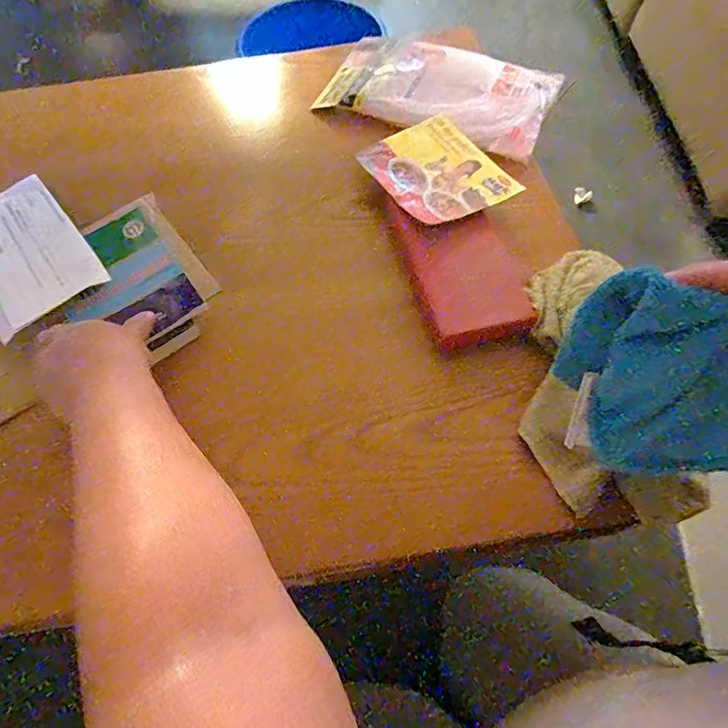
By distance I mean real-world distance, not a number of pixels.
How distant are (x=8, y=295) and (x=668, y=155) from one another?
1099 millimetres

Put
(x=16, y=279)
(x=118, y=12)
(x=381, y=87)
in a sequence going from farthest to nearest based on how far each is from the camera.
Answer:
1. (x=118, y=12)
2. (x=381, y=87)
3. (x=16, y=279)

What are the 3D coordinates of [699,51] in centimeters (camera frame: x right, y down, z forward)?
(57.6, -54.4, 89.6)

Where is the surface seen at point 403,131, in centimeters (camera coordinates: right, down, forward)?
(3.9, -24.1, 50.9)

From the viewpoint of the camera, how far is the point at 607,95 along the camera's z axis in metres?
1.230

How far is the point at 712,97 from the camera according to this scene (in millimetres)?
852

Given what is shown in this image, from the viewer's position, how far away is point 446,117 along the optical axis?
50.7 cm

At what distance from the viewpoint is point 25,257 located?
421 mm

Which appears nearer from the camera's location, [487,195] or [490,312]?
[490,312]

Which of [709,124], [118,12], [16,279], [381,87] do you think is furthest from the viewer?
[118,12]

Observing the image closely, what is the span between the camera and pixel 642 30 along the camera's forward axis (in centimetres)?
104.3

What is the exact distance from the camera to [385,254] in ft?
1.453

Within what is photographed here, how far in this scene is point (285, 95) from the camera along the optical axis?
0.577 metres

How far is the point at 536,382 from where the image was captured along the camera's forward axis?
0.384 m

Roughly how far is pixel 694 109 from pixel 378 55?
0.648 meters

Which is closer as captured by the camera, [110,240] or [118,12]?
[110,240]

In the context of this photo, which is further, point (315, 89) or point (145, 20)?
point (145, 20)

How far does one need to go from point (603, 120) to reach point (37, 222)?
4.502ft

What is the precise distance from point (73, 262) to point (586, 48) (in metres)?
1.372

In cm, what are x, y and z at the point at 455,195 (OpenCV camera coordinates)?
(8.1, -15.5, 45.3)

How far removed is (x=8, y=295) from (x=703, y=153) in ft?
3.550

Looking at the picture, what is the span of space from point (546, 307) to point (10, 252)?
476 millimetres

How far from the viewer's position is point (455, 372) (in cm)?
40.1
